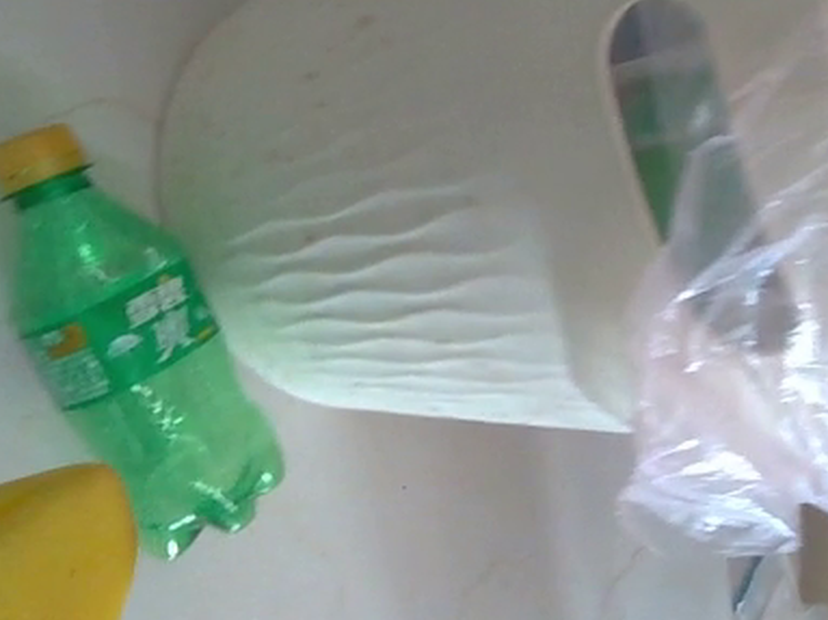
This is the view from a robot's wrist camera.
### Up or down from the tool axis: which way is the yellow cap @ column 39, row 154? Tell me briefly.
Shift down.

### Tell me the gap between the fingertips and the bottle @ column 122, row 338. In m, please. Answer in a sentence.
The gap from the gripper tips to the bottle @ column 122, row 338 is around 0.237 m.

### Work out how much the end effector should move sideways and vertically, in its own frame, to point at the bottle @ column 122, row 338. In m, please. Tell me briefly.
Move 0.138 m left and 0.097 m down.

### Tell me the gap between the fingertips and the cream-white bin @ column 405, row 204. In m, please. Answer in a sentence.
The gap from the gripper tips to the cream-white bin @ column 405, row 204 is around 0.170 m.

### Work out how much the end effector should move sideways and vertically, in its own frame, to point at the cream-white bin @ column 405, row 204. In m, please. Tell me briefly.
You'd move 0.037 m left and 0.043 m down.

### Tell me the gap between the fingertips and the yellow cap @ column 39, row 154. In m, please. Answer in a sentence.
The gap from the gripper tips to the yellow cap @ column 39, row 154 is around 0.263 m.

